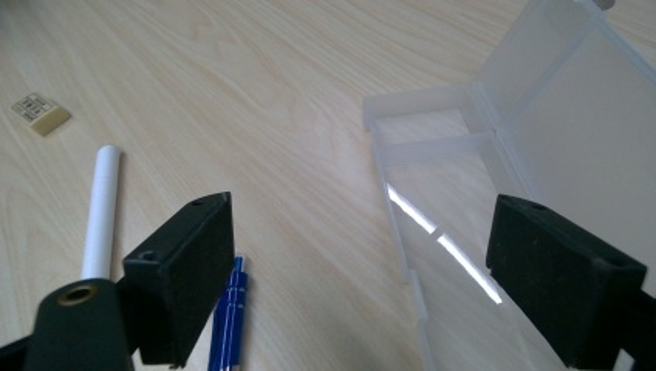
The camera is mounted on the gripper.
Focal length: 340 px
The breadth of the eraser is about 2.0 cm.
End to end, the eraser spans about 3.2 cm.
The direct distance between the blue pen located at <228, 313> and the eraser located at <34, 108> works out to 21.5 cm.
